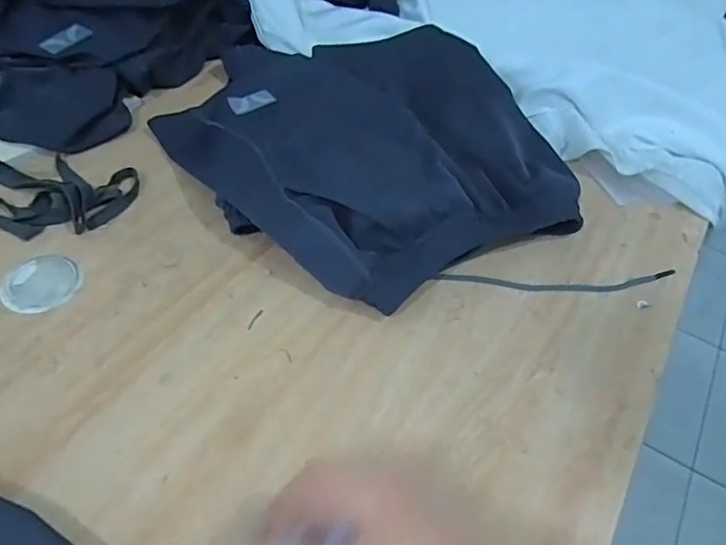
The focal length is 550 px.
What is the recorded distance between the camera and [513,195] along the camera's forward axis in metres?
0.558

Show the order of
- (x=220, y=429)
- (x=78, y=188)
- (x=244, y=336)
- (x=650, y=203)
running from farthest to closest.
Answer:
(x=650, y=203) > (x=78, y=188) > (x=244, y=336) > (x=220, y=429)

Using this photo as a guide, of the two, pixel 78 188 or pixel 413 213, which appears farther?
pixel 78 188

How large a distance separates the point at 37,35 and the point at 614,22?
808 mm

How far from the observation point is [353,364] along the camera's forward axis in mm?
458

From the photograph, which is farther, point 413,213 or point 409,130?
point 409,130

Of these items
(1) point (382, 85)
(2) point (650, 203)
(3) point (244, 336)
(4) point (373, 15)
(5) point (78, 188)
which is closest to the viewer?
(3) point (244, 336)

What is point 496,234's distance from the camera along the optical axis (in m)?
0.534

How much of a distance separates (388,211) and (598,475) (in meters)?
0.270

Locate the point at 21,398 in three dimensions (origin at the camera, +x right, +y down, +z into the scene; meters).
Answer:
(-0.259, 0.096, 0.421)

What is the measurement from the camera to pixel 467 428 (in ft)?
1.396

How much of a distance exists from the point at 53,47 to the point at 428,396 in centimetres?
55.0

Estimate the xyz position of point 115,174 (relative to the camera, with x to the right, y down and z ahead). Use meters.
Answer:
(-0.257, -0.102, 0.575)

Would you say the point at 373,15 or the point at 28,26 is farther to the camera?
the point at 373,15

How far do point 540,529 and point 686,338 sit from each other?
4.466 ft

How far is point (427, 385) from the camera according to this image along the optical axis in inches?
17.61

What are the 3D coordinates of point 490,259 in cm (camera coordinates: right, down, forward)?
(12.6, -1.3, 54.6)

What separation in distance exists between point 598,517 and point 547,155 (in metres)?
0.377

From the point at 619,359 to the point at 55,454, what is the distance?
45.5cm

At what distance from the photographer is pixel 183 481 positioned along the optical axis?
0.389m

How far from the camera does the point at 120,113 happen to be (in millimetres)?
630

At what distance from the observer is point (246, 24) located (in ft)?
2.483

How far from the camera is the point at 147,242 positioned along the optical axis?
0.536 m
